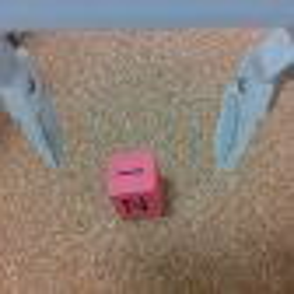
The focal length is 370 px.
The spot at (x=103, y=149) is 0 mm above the tabletop.
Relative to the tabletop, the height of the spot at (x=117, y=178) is 35 mm.
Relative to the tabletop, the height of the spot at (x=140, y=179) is 35 mm.
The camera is 249 mm above the tabletop.
